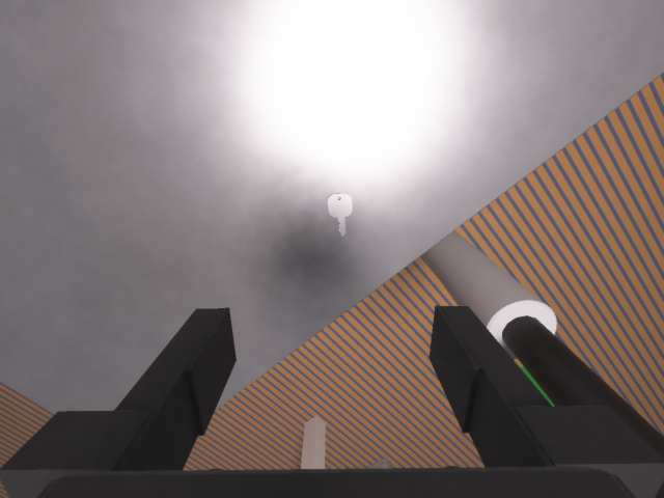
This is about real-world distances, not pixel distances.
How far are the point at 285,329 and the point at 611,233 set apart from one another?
4.637ft

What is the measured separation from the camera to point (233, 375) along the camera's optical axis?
0.437 meters

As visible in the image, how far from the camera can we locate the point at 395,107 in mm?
312

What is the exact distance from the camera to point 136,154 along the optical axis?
1.076 ft

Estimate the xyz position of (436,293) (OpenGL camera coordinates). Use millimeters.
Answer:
(442, -187, -1295)

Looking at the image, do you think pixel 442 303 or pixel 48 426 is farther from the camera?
pixel 442 303

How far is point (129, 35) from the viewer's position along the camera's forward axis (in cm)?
28.9

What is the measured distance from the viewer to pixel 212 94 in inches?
12.11

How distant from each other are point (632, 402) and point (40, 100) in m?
2.339

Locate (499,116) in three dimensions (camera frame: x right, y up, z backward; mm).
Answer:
(173, 136, -315)

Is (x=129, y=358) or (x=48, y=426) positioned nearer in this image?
(x=48, y=426)

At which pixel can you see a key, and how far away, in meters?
[340, 209], 0.346 meters

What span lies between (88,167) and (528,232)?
1.350 meters

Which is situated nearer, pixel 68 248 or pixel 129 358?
pixel 68 248

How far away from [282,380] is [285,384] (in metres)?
0.029

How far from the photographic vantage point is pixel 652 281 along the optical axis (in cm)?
127.6

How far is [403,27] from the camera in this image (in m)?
0.287

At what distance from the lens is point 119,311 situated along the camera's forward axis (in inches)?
15.71
